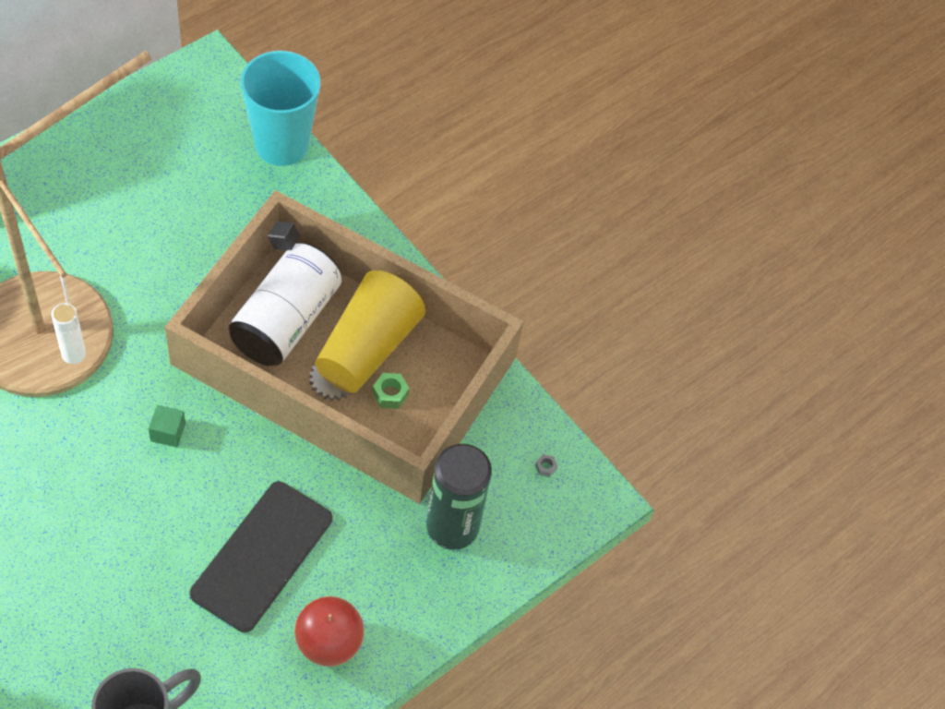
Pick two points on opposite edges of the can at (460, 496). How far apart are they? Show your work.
Physical size: about 5.1 cm
Edge pixels: (431, 490), (484, 502)
Size in pixels = sqrt((484 - 431)^2 + (502 - 490)^2) = 54 px
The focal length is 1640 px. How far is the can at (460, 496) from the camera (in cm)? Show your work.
Depth = focal length * physical size / size in pixels = 1640 * 5.1 / 54 = 154.9 cm
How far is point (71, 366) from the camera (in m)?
1.67
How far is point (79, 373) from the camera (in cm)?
166.3
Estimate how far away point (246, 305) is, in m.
1.67
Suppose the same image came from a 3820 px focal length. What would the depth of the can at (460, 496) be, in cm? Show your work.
Depth = focal length * physical size / size in pixels = 3820 * 5.1 / 54 = 360.8 cm
